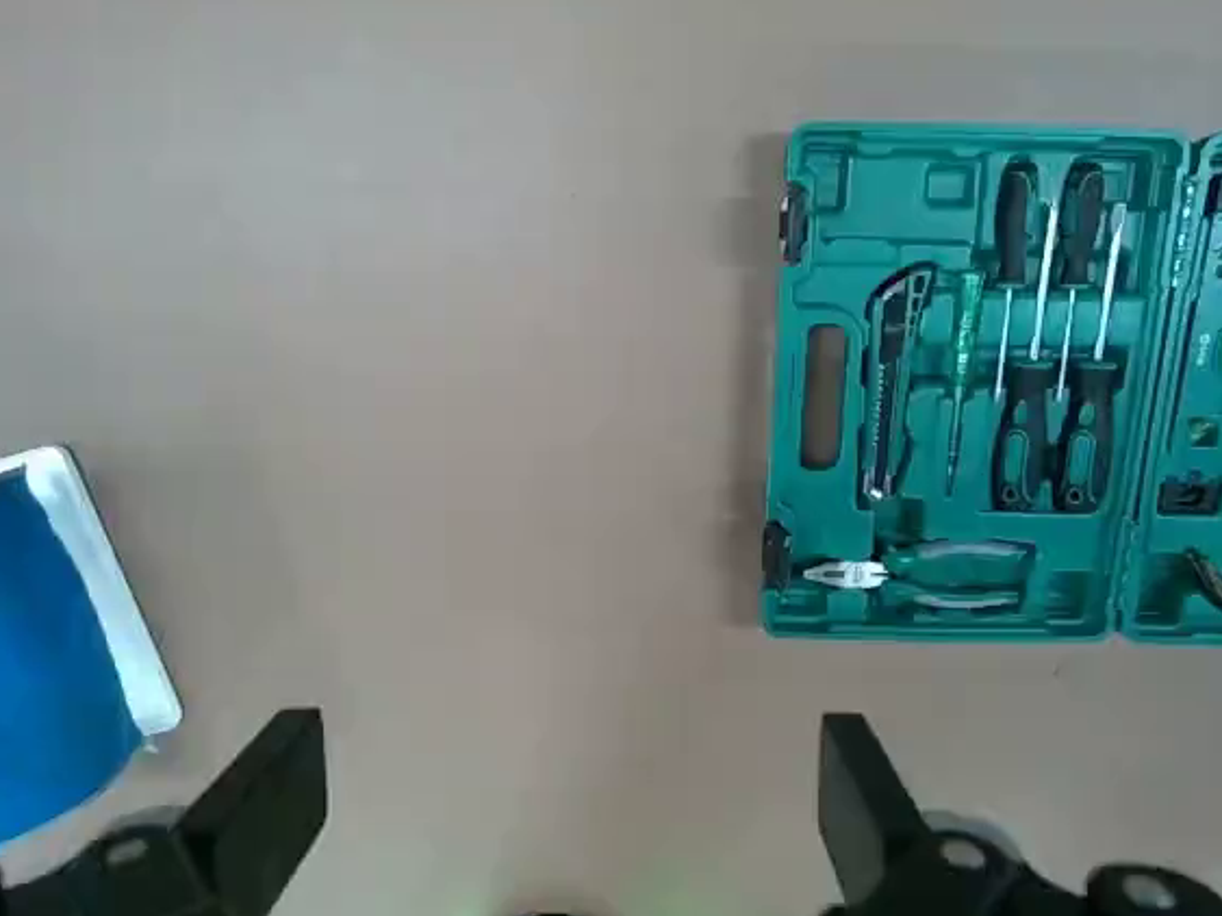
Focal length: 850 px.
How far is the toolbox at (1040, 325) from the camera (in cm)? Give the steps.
Real size ≈ 35.3 cm
Edge pixels: (1036, 638), (1043, 128)
Size in pixels = √((1043 - 1036)² + (638 - 128)²) = 510 px
Distance = focal length · real size / size in pixels = 850 · 35.3 / 510 = 58.8 cm
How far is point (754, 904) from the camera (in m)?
0.702
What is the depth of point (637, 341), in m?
0.595
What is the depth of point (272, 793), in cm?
12.0
